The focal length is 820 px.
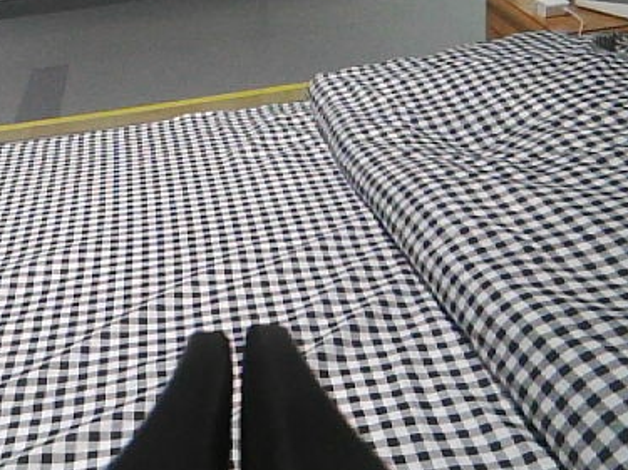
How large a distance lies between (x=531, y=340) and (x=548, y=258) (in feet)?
0.426

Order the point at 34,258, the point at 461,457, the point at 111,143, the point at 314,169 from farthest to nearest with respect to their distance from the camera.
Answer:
the point at 111,143 → the point at 314,169 → the point at 34,258 → the point at 461,457

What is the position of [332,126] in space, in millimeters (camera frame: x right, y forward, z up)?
(30, 1302, 171)

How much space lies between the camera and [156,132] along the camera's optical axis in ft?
4.739

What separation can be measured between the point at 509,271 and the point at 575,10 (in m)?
1.159

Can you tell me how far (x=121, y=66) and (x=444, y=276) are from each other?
2.924 m

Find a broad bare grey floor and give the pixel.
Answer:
[141, 32]

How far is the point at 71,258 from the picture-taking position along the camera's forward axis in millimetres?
1076

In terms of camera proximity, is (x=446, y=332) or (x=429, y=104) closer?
(x=446, y=332)

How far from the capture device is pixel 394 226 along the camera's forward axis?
1.038 metres

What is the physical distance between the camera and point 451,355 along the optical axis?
84.8 cm

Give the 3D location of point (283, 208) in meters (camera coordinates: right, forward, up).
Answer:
(-0.041, 1.148, 0.037)

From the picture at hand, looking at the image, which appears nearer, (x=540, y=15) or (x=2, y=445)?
(x=2, y=445)

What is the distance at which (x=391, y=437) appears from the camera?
755mm

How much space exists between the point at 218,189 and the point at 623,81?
597mm

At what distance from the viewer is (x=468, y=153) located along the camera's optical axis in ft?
3.673

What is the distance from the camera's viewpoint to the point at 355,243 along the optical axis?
3.444 feet

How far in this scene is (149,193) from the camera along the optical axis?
122.8 cm
